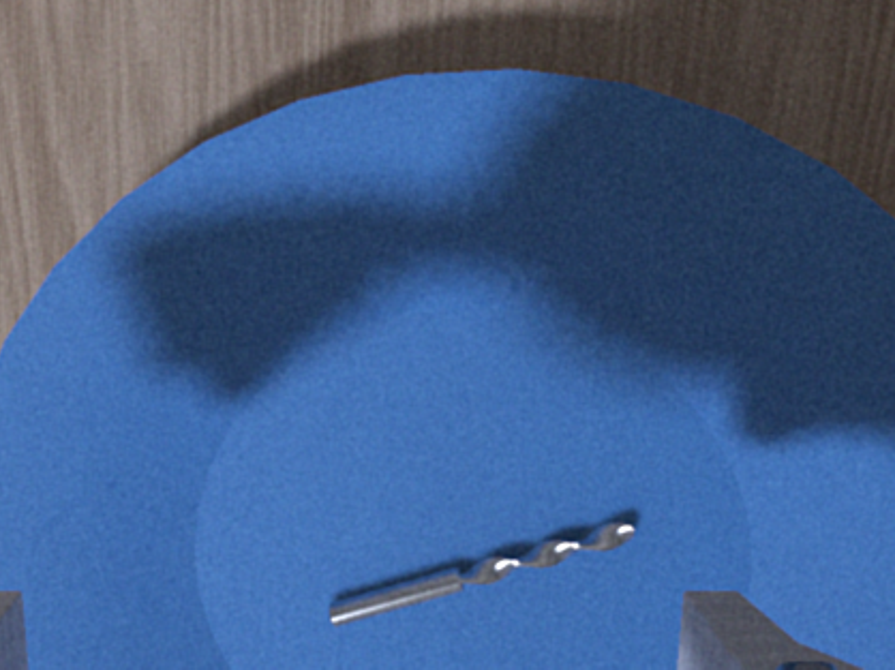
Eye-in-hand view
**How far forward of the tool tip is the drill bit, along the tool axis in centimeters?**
4.7

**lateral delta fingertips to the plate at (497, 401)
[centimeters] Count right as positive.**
+2.9

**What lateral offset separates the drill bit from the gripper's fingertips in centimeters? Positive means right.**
+2.5

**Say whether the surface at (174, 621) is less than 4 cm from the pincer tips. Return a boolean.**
false

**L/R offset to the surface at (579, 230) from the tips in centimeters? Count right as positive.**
+4.0

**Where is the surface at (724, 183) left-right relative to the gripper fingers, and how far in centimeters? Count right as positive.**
+6.0

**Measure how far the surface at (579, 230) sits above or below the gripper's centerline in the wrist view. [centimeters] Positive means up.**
+5.5

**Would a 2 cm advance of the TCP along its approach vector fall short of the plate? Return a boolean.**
true

